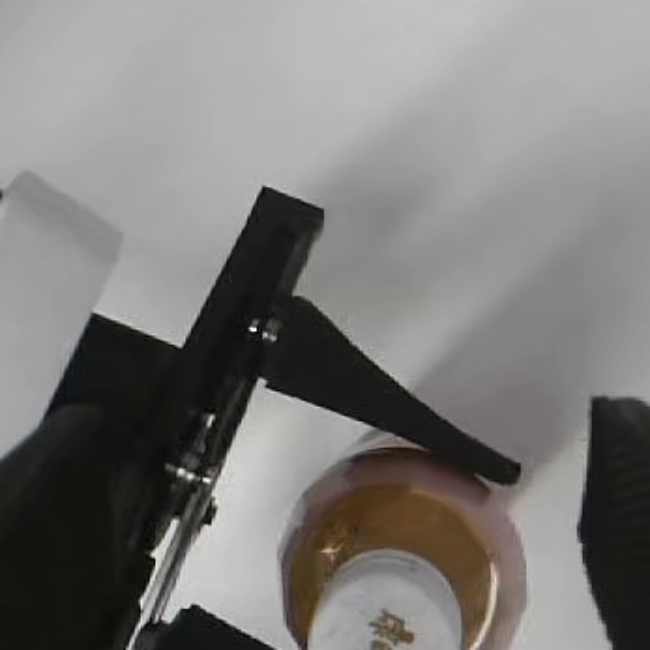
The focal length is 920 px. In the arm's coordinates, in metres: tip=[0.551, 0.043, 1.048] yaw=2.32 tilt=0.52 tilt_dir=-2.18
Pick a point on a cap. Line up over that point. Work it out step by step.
Cap: at (383, 635)
Spot straight below the gripper: (395, 412)
Error right in the picture ≈ 0.000 m
Error up in the picture ≈ -0.038 m
Picture right, in the arm's axes = (cos(yaw), sin(yaw)) = (cos(2.32), sin(2.32)) = (-0.681, 0.732)
Picture up, in the arm's axes = (-sin(yaw), cos(yaw)) = (-0.732, -0.681)
Move = error right × picture right + error up × picture up = 0.000 × (-0.681, 0.732) + (-0.038) × (-0.732, -0.681) = (0.028, 0.026) m
New position = tip + move = (0.551, 0.043) + (0.028, 0.026) = (0.579, 0.069) m
Distance to move = √(0.028² + 0.026²) = 0.038 m
Lined up before moving (within 0.02 m)? 0.038 ≥ 0.02, so no
